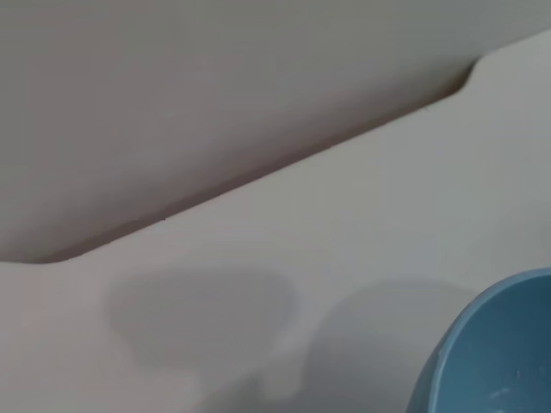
Which is nearer to the camera, would you say: the point at column 95, row 220 or the point at column 511, row 94?
The point at column 95, row 220
Which is nearer to the camera, would you say: the point at column 437, row 237 or the point at column 453, row 66?
The point at column 437, row 237
Could you estimate how far the point at column 422, row 292 is from the camera in centimeters?
~31.2 centimetres
From this vantage point, how far off is the point at column 166, row 261 in centimeters?
~31.1 centimetres
what depth is the point at column 227, row 387 at
Measure in centimeters.
~27.5 centimetres
Using depth, how far is the point at column 95, row 220 from the point at column 437, row 237 in centimeters?
~21.5 centimetres
Judging from the image, how far is the point at column 422, row 292 from the point at column 166, row 261 in centimeters?
~15.2 centimetres
How far apart are the point at column 227, row 387 and the point at column 453, row 66 in real space, point to point in centimeters?
~30.1 centimetres
